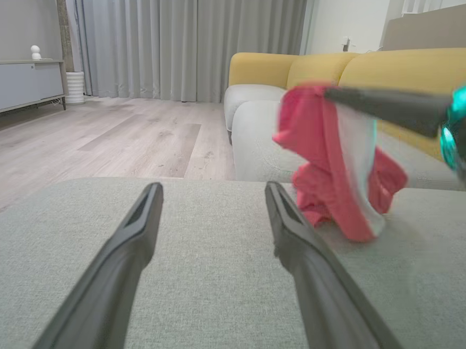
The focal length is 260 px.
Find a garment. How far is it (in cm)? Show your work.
Pixel: (347, 182)
Edge pixels: (294, 185), (375, 139)
Size in pixels = sqrt((375 - 294)^2 + (185 - 139)^2) = 93 px
Actual size: about 9.7 cm
Depth = focal length * actual size / size in pixels = 260 * 9.7 / 93 = 27.1 cm
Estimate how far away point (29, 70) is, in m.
2.117
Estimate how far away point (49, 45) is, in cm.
286.9
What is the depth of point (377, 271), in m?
0.257
